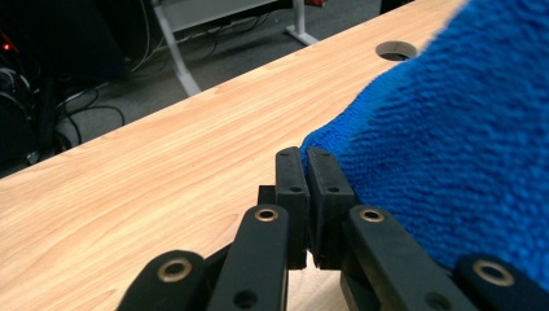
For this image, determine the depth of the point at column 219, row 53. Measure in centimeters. Approximately 168 centimeters
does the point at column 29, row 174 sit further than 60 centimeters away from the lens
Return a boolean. False
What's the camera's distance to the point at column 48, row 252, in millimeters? Approximately 220 millimeters
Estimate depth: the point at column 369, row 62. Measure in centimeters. Approximately 34 centimeters
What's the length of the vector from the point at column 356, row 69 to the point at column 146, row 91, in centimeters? Approximately 142 centimeters
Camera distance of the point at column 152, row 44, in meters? Approximately 1.65 meters
